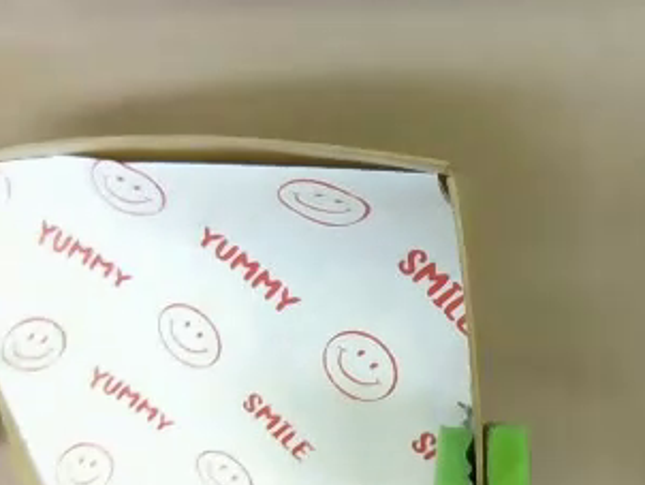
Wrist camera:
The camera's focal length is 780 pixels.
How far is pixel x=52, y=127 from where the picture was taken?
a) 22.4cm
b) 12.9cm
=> a)
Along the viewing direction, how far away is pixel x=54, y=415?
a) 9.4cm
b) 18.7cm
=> b)
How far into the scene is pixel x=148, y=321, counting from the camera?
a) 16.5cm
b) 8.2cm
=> a)
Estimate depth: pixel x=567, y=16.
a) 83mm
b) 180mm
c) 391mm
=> b)
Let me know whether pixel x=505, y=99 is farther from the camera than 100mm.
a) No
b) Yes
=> b)
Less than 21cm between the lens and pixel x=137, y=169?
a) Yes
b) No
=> a)
